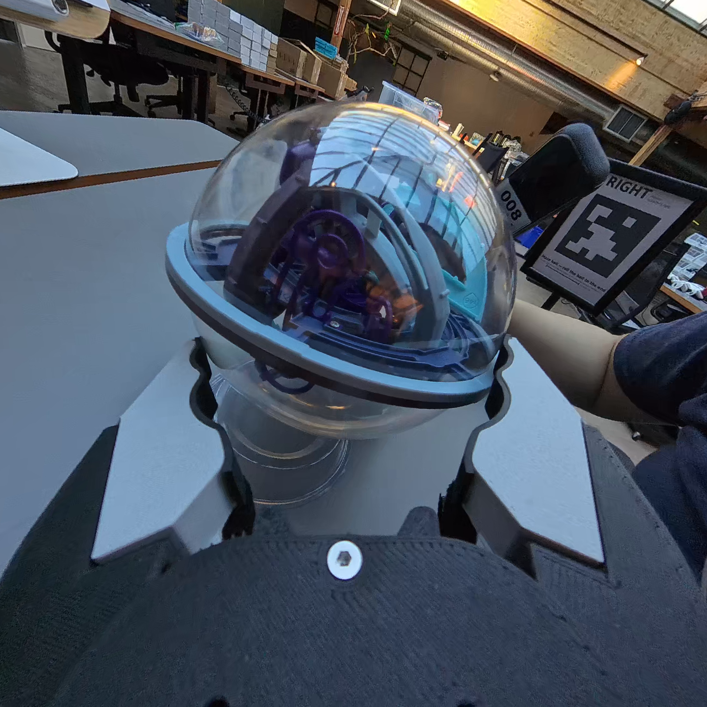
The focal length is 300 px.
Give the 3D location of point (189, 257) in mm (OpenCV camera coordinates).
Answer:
(-56, -33, 101)

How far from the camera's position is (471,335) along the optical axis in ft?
0.350

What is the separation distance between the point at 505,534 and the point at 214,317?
0.091 meters

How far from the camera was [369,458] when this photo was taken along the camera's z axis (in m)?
0.217

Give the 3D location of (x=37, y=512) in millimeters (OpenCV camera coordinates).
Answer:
(-141, 71, 132)

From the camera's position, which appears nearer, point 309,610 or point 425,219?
point 309,610

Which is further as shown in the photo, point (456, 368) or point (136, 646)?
point (456, 368)

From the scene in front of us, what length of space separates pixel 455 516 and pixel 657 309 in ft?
10.159

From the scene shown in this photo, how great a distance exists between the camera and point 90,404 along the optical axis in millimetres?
171

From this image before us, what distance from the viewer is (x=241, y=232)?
0.322ft

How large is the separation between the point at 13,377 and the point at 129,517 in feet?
0.590

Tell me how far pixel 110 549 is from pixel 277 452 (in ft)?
0.458

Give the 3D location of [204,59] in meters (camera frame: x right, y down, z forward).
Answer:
(-1.033, -2.032, 2.052)

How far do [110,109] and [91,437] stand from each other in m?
3.190

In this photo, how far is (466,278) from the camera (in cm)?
10.6

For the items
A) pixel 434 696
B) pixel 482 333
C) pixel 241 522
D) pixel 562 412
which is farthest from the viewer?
pixel 241 522

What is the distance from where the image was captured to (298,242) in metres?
0.097

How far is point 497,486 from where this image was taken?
65 millimetres

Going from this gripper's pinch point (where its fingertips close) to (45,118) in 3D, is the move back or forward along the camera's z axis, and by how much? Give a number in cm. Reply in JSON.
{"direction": "forward", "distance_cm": 23.7}

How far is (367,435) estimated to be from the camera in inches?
4.87

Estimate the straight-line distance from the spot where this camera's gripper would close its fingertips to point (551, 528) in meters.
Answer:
0.113

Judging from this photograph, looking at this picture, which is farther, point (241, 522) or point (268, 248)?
point (241, 522)

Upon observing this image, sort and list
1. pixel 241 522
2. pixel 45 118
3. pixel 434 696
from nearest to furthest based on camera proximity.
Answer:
pixel 434 696 < pixel 241 522 < pixel 45 118

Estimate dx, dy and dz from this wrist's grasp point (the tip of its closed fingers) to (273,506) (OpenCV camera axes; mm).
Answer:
(-45, 102, 18)

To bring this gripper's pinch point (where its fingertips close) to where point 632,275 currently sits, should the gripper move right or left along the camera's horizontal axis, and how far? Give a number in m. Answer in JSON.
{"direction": "right", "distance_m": 0.677}

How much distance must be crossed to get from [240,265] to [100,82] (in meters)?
4.286

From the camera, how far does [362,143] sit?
0.102m
